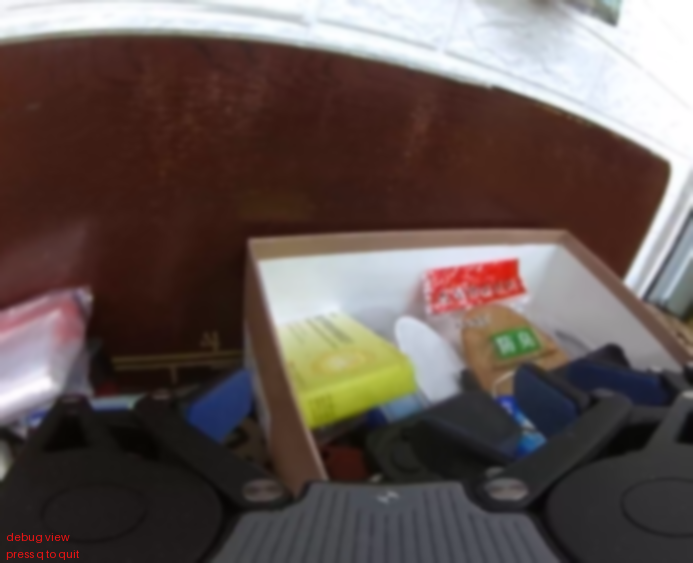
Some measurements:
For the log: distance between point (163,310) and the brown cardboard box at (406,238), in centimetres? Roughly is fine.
18 cm
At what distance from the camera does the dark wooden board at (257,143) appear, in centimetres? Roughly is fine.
23 cm
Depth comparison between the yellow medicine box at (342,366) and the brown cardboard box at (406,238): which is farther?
the brown cardboard box
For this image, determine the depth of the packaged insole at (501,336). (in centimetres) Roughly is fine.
30 cm
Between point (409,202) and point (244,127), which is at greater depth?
point (409,202)
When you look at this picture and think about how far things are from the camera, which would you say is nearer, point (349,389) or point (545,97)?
point (349,389)
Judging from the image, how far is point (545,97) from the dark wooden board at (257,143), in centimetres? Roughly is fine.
26 cm
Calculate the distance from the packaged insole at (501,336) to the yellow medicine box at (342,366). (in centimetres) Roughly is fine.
15 cm
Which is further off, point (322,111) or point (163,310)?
point (163,310)
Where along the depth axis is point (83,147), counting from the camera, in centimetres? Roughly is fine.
19 cm
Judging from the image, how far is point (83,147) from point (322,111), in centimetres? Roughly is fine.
14 cm
